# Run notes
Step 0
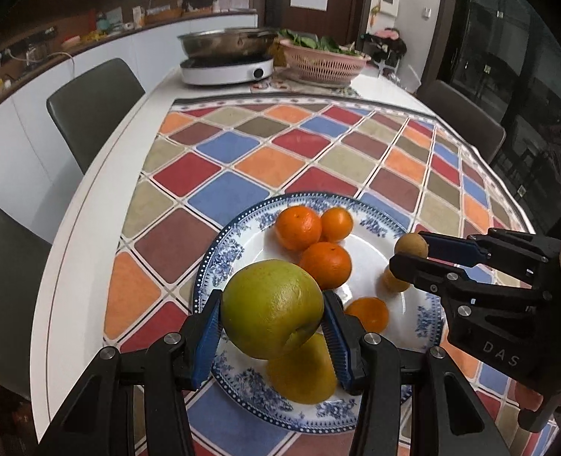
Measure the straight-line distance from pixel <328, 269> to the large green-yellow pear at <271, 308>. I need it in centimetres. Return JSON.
{"result_cm": 8.6}

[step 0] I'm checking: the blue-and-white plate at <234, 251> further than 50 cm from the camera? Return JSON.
{"result": false}

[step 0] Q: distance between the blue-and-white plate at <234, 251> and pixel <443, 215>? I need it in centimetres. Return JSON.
{"result_cm": 27.5}

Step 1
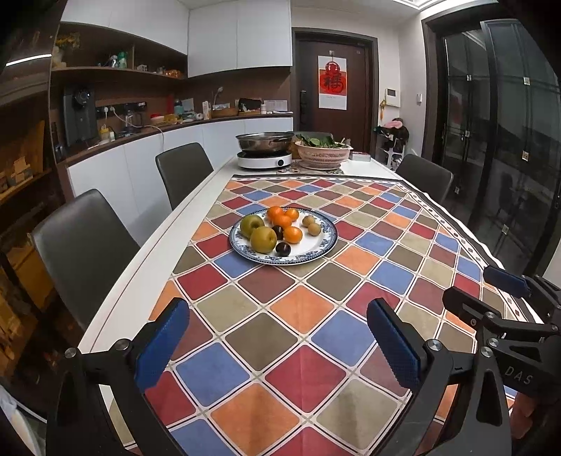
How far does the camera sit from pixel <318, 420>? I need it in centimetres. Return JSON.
{"result_cm": 15.7}

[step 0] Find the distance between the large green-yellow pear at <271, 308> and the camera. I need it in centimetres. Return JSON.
{"result_cm": 8.7}

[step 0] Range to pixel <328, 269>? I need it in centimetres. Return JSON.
{"result_cm": 16.4}

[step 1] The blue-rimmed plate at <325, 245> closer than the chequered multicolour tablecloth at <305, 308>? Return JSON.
{"result": false}

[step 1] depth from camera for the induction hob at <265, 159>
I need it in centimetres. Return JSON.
{"result_cm": 83.7}

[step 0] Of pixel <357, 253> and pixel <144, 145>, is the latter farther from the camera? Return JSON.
{"result": true}

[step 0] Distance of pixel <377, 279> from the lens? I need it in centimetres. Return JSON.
{"result_cm": 19.3}

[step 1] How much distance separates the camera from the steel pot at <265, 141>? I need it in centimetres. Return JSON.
{"result_cm": 81.1}

